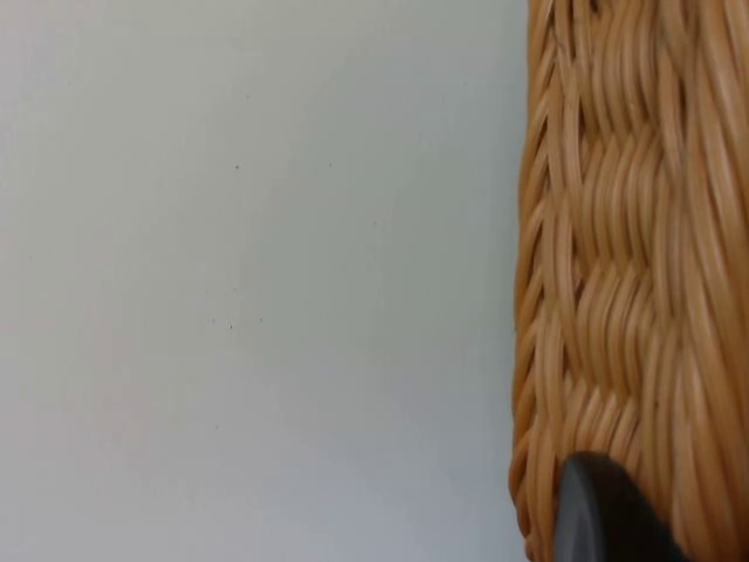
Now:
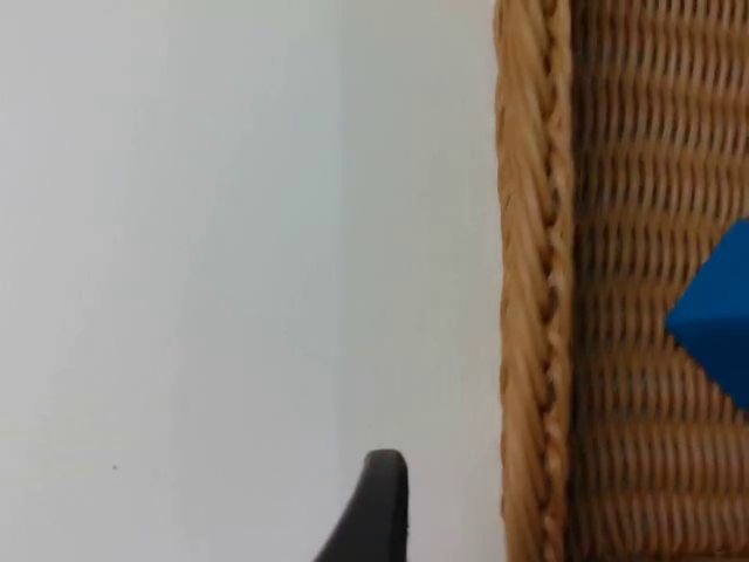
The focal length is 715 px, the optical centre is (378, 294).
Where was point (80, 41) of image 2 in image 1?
out of view
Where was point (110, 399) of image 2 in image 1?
out of view
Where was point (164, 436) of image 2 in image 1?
out of view
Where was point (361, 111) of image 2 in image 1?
out of view
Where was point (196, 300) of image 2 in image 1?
out of view
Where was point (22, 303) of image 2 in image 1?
out of view
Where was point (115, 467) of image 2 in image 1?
out of view
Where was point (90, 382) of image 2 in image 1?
out of view
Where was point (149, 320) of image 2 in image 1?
out of view
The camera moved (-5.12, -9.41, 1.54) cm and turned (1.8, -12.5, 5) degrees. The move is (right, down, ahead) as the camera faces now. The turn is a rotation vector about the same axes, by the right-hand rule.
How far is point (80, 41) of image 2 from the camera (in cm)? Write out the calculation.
Same point in image 1: out of view, so can't triangulate
Estimated depth ≈ 24.0 cm
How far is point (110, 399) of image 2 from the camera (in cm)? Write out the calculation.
Same point in image 1: out of view, so can't triangulate
Estimated depth ≈ 23.7 cm
